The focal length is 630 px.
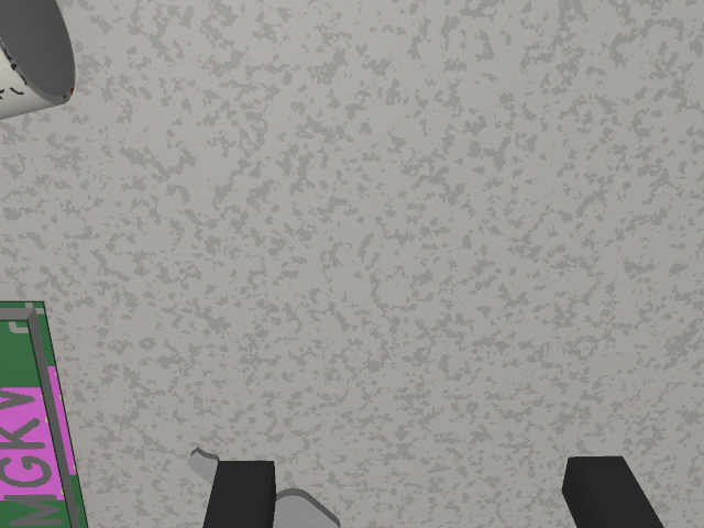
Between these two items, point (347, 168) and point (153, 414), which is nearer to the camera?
point (347, 168)

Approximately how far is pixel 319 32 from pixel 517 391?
111mm

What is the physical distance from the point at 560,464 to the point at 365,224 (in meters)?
0.100

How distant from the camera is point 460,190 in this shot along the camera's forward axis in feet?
0.503

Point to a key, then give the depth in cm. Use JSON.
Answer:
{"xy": [288, 499], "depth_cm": 18.8}

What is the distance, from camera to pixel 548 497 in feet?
0.648

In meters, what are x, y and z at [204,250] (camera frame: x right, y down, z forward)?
(-0.037, -0.003, 0.156)

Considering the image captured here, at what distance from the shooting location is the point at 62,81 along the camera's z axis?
0.124 metres

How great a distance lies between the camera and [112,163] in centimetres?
14.6

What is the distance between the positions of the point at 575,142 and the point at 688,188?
3.3 centimetres

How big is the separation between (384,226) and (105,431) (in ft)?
0.326

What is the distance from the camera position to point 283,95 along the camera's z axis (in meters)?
0.142

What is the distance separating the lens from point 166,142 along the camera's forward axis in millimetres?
145

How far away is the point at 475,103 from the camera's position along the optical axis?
0.475ft

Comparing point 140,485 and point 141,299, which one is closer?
point 141,299

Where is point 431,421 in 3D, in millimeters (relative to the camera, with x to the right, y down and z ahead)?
(23, 46, 183)

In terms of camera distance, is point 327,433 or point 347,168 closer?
point 347,168

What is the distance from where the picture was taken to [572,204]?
0.513ft
